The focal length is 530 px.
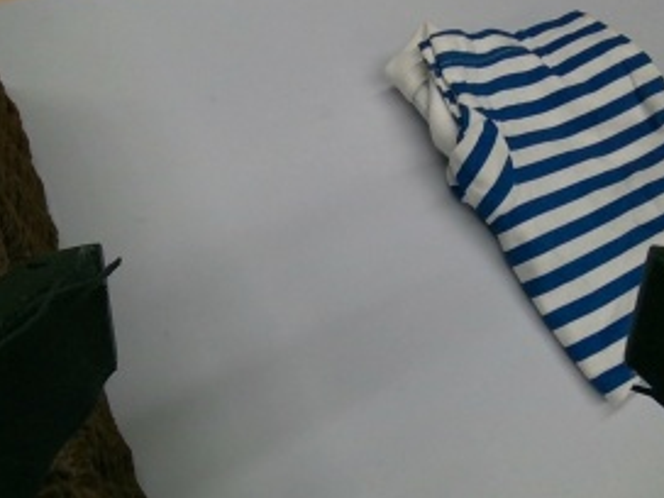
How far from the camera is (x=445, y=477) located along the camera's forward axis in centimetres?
23.2

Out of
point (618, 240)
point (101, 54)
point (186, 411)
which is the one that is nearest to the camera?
point (186, 411)

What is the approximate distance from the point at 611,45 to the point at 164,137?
267 millimetres

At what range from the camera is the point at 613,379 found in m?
0.25

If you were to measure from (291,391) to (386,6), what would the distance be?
0.862 feet

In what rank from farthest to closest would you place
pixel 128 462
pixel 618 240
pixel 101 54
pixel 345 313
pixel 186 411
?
1. pixel 101 54
2. pixel 618 240
3. pixel 345 313
4. pixel 186 411
5. pixel 128 462

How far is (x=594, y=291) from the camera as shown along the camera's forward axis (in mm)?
272

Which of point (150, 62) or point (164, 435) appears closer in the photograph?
point (164, 435)

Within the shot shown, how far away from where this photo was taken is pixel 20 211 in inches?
7.69

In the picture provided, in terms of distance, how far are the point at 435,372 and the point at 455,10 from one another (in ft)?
0.83

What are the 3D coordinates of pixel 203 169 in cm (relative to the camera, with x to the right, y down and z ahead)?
(-6.8, -4.2, 28.3)

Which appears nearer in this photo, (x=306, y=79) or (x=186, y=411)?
(x=186, y=411)

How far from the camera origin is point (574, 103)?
1.005 feet

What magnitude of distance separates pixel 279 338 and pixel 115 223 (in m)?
0.10

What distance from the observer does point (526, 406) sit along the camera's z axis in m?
0.25

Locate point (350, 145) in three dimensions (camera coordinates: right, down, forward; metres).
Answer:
(0.010, -0.059, 0.303)

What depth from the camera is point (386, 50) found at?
34.0cm

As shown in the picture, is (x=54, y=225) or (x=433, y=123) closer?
(x=54, y=225)

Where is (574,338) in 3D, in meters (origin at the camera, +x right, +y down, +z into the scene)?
(0.121, 0.044, 0.260)

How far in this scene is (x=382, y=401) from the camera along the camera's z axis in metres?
0.24

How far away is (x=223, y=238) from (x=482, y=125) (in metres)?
0.15

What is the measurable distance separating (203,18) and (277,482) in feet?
0.89

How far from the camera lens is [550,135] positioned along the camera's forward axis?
0.30 meters
